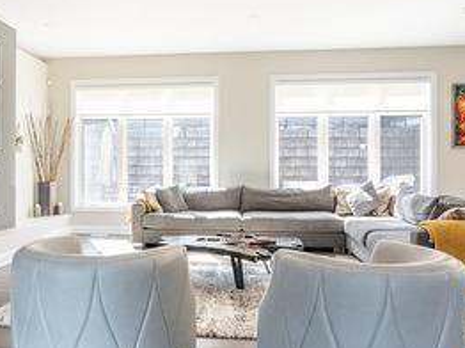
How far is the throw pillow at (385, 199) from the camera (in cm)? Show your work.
Endpoints: (386, 186), (382, 216)
Physical size ≈ 36.5 cm
Size in pixels = √((386 − 382)² + (216 − 186)²) = 30 px
Focal length ≈ 450 px
Distance from the camera = focal length × physical size ÷ size in pixels = 450 × 36.5 ÷ 30 = 547.5 cm
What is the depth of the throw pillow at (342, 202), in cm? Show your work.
Endpoints: (341, 186), (344, 216)
Physical size ≈ 38.9 cm
Size in pixels = √((344 − 341)² + (216 − 186)²) = 30 px
Distance from the camera = focal length × physical size ÷ size in pixels = 450 × 38.9 ÷ 30 = 583.5 cm
